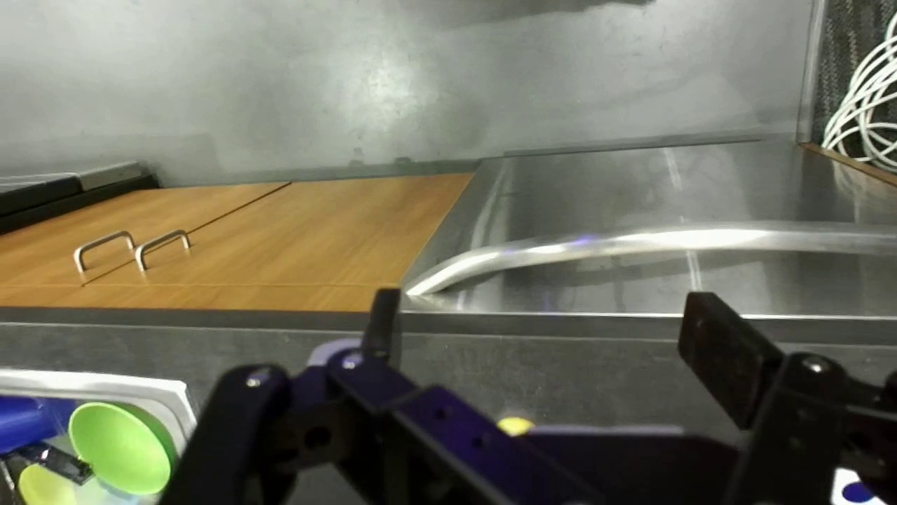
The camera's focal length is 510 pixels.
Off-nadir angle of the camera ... 23 degrees
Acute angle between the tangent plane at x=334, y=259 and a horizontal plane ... 89 degrees
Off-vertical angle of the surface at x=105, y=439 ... 86 degrees
